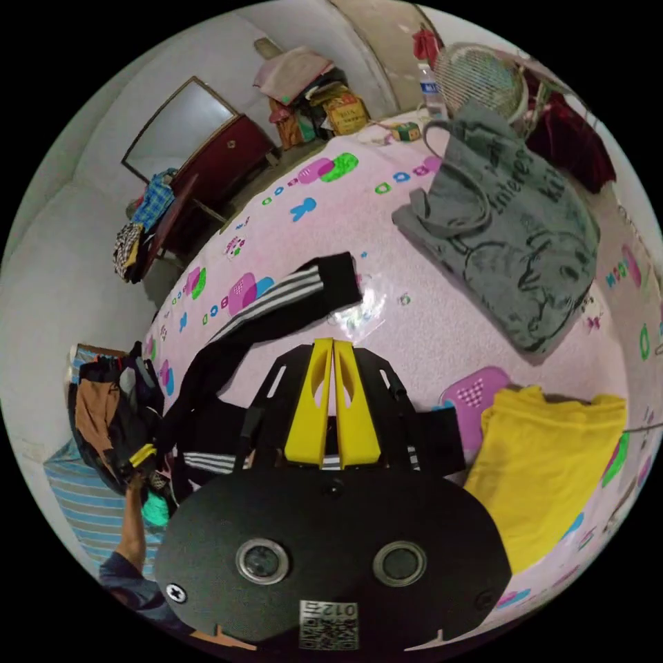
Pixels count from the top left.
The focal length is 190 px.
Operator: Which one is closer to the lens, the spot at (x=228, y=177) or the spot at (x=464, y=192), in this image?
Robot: spot at (x=464, y=192)
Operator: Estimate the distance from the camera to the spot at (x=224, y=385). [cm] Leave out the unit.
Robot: 47.2
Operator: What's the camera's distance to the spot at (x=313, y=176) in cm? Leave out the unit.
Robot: 47.8
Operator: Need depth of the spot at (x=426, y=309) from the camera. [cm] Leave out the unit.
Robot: 29.4
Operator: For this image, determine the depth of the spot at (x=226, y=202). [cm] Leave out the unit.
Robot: 211.7
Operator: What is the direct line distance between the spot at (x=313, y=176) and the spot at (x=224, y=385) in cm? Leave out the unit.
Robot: 66.4
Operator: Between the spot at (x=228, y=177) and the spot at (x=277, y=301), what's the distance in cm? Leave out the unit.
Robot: 273.7
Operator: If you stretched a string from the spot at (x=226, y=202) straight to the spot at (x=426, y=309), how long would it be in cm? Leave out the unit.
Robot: 306.8
